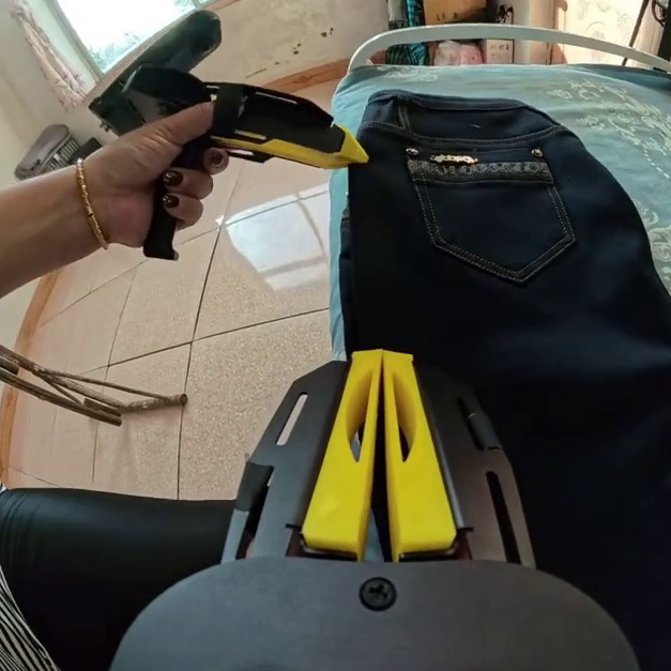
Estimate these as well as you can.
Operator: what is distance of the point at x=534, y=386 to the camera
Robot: 0.24 m
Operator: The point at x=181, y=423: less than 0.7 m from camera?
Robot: no
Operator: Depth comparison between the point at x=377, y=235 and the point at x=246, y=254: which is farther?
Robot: the point at x=246, y=254
